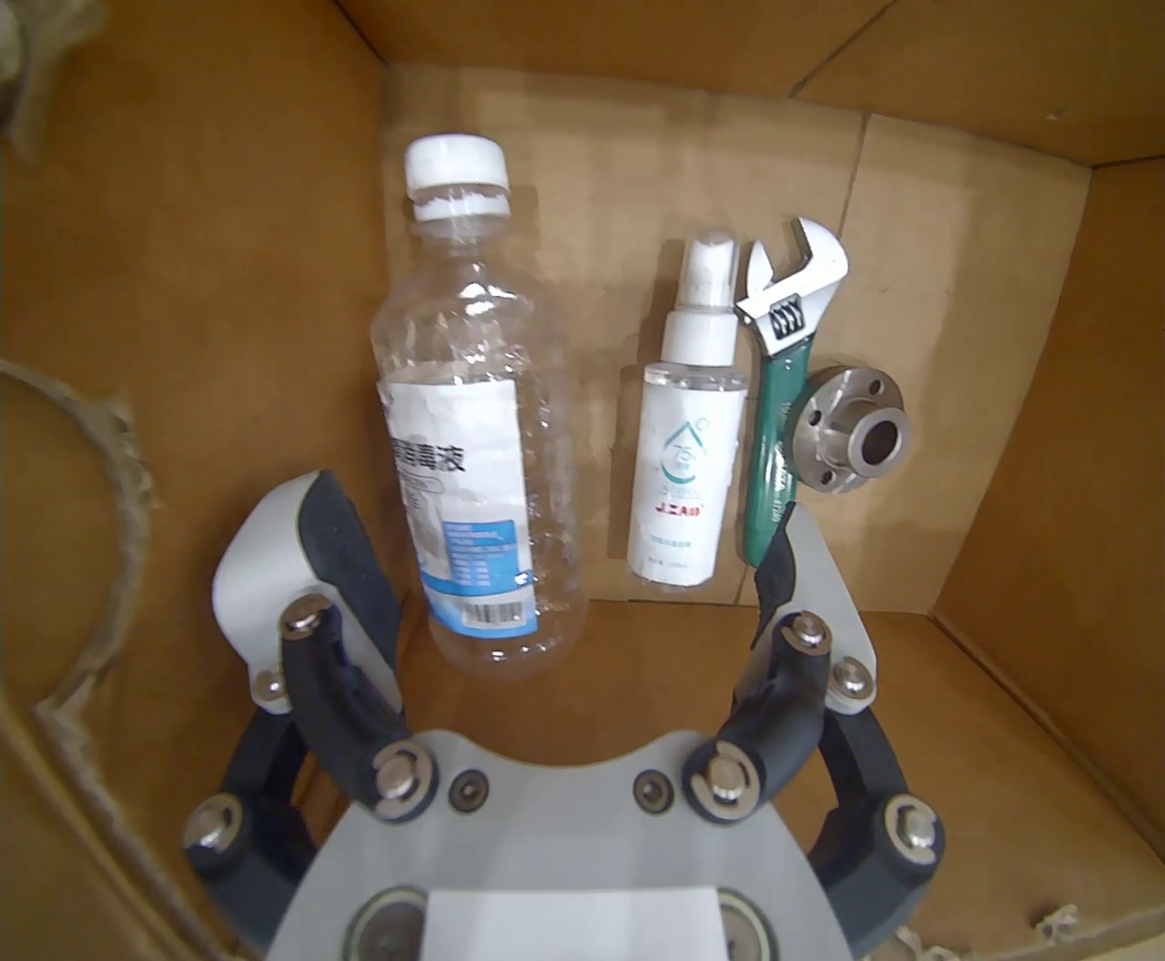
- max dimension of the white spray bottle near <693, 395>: 6in
